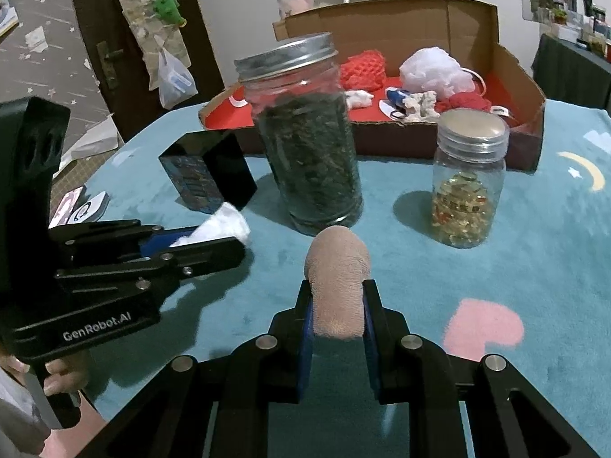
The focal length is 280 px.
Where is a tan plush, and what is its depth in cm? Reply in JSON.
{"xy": [338, 287], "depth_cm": 10.4}
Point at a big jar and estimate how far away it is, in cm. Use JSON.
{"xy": [309, 133], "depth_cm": 14.3}
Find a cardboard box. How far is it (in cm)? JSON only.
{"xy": [473, 35], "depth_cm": 31.9}
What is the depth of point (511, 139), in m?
0.183
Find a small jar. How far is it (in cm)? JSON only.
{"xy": [469, 182], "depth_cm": 13.4}
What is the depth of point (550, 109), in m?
0.291
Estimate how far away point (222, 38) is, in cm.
135.0
